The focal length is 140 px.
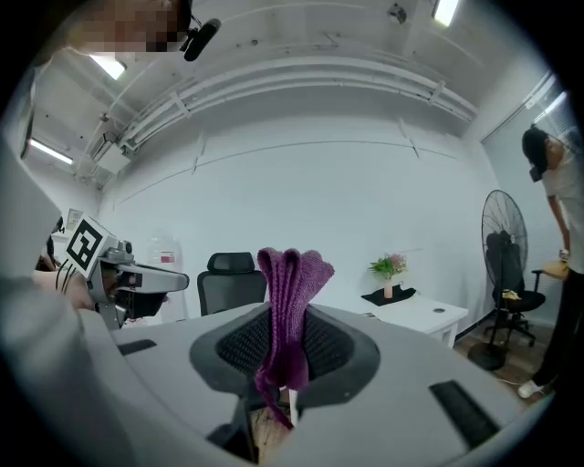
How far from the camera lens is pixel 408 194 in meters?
1.00

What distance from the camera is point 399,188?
1.02 metres

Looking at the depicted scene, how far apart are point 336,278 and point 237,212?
0.98m

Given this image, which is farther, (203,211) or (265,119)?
(265,119)

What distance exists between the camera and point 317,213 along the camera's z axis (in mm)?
1080

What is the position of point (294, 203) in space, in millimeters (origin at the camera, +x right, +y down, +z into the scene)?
(36, -253, 1118)

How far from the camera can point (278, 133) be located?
1.27 metres

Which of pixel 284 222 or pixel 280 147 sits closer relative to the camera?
pixel 284 222

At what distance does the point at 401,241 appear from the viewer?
3.128 feet

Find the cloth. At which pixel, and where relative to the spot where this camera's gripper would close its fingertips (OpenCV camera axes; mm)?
(290, 292), offset (7, -12, -14)

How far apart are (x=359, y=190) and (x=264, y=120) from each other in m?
1.35

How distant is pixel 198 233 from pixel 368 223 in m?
1.52

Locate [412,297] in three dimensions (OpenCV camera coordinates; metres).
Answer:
(0.817, 0.421, 0.686)

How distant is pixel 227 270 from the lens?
0.97 meters

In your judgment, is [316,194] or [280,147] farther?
[280,147]

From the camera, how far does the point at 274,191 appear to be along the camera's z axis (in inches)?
45.53

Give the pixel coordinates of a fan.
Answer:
(500, 246)

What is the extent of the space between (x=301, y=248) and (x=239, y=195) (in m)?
0.73

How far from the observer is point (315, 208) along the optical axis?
1089mm
